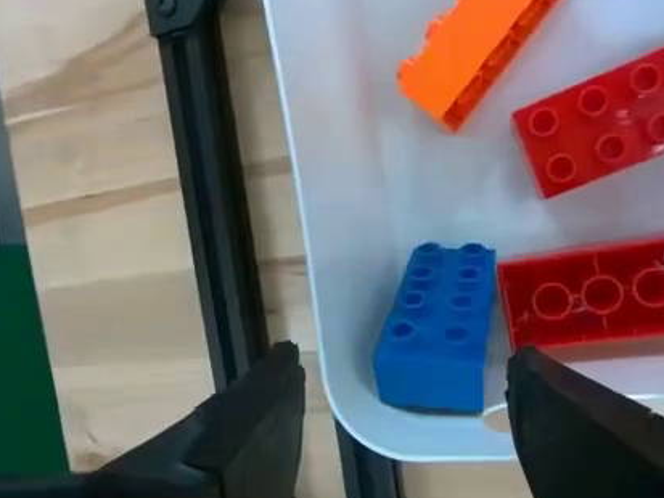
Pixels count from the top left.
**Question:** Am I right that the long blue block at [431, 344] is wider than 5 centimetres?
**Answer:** no

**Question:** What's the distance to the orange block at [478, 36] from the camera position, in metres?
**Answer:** 0.168 metres, roughly.

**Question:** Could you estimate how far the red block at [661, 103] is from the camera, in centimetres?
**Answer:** About 16.5 centimetres from the camera.

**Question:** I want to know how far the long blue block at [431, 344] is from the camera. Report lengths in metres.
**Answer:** Somewhere near 0.157 metres.

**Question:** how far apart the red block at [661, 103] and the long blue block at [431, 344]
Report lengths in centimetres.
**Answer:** Looks like 10.7 centimetres.

